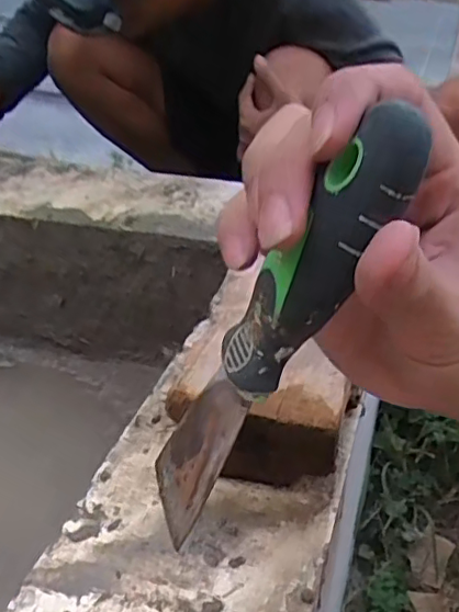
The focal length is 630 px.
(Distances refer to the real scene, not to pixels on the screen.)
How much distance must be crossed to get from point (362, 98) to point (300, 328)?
2.71 inches

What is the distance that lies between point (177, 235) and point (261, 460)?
0.376 m

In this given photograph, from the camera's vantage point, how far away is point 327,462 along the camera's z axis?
34.5 centimetres

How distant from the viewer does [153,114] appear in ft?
3.774

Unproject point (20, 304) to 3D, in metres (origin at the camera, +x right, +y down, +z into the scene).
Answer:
(-0.262, 0.002, 0.820)

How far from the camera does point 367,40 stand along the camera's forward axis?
2.926 feet

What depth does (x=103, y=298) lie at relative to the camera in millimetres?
769

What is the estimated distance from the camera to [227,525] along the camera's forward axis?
349 mm

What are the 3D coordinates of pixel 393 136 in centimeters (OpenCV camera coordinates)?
(4.3, -4.3, 16.6)

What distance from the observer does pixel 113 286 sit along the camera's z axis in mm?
751

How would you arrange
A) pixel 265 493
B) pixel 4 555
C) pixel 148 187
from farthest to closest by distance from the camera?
pixel 148 187
pixel 4 555
pixel 265 493

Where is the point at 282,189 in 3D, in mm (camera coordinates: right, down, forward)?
(15, -31, 179)

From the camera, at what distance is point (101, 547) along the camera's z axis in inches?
13.46

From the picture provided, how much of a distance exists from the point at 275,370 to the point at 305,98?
70.8cm

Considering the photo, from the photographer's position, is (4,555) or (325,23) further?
(325,23)

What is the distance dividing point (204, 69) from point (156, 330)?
0.464 metres

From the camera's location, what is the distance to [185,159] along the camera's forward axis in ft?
4.044

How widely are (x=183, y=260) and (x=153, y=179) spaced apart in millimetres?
164

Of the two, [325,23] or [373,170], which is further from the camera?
[325,23]

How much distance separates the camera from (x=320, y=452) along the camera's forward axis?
34.2 cm

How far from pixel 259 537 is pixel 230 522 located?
0.065 feet

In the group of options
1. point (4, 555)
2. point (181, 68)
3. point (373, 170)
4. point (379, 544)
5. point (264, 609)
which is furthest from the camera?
point (181, 68)

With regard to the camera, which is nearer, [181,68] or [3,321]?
[3,321]
